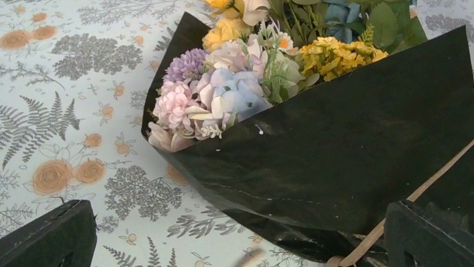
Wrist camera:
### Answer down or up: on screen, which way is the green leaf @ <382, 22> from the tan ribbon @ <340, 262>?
Up

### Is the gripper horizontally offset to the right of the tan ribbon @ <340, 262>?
No

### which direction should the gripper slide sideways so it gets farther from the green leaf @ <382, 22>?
Left

